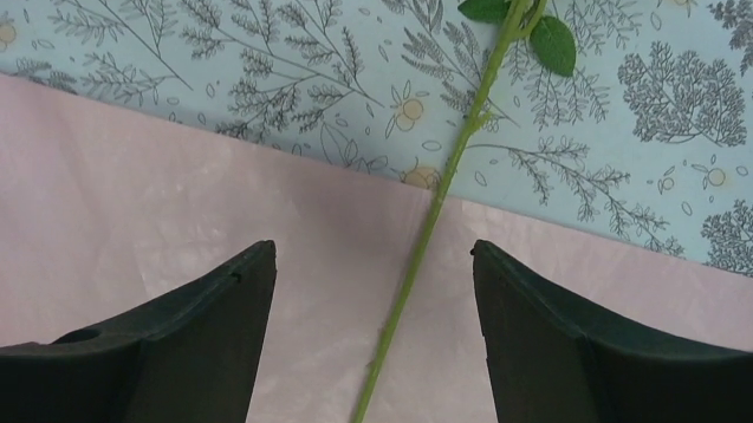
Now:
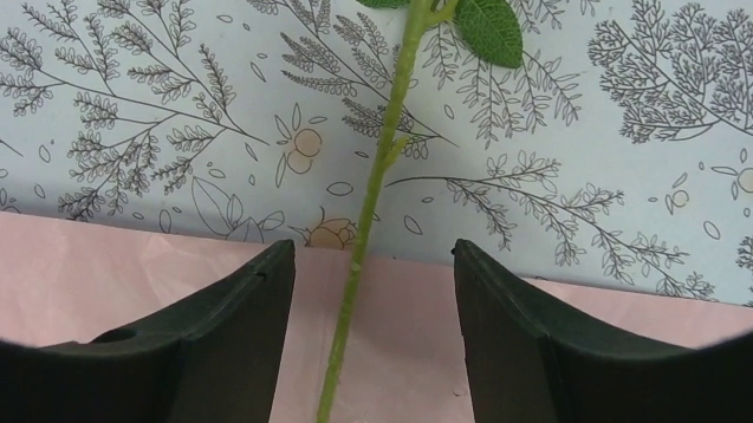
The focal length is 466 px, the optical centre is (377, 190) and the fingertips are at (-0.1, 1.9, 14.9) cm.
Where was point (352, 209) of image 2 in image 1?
[439, 162]
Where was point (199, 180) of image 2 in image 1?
[327, 125]
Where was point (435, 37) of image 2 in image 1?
[514, 47]
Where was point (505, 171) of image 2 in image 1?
[550, 149]
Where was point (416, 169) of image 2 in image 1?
[488, 139]
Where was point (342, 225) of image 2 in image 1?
[429, 172]
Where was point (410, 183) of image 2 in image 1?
[483, 148]
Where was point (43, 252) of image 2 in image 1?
[213, 160]
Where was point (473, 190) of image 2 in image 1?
[526, 159]
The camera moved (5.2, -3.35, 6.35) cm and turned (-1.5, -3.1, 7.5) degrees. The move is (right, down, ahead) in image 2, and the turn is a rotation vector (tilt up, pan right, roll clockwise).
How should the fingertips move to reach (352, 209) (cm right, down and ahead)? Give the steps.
Match in image 1: (439, 162)
Lens distortion: small
Without the rotation = (439, 162) rotated by (1.5, 3.1, -7.5) degrees = (460, 140)
Disparity in x = 460 - 352 = 108 px
Pixels from centre = 460 - 377 = 83 px
Depth = (focal length · move right - pixels from centre · move ahead) / disparity = (466 · 5.2 - 83 · 6.35) / 108 = (2423.2 - 527.05) / 108 = 1896.15 / 108 = 17.6 cm
Right of the camera = (x - centre x) · depth / focal length = (352 - 377) · 17.6 / 466 = -0.9 cm
Down from the camera = (y - centre y) · depth / focal length = (209 - 190) · 17.6 / 466 = 0.7 cm
From the fingertips = (right, down, depth) - fingertips = (-0.9, 0.7, 17.6) - (-0.1, 1.9, 14.9) = (-0.8, -1.2, 2.7) cm
Between the fingers? no
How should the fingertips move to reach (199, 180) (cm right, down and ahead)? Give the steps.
Match in image 1: (327, 125)
Lens distortion: small
Without the rotation = (327, 125) rotated by (1.5, 3.1, -7.5) degrees = (343, 118)
Disparity in x = 343 - 199 = 144 px
Pixels from centre = 343 - 377 = -34 px
Depth = (focal length · move right - pixels from centre · move ahead) / disparity = (466 · 5.2 - (-34) · 6.35) / 144 = (2423.2 - (-215.9)) / 144 = 2639.1 / 144 = 18.3 cm
Right of the camera = (x - centre x) · depth / focal length = (199 - 377) · 18.3 / 466 = -7.0 cm
Down from the camera = (y - centre y) · depth / focal length = (180 - 190) · 18.3 / 466 = -0.4 cm
From the fingertips = (right, down, depth) - fingertips = (-7.0, -0.4, 18.3) - (-0.1, 1.9, 14.9) = (-6.9, -2.3, 3.4) cm
Between the fingers? no
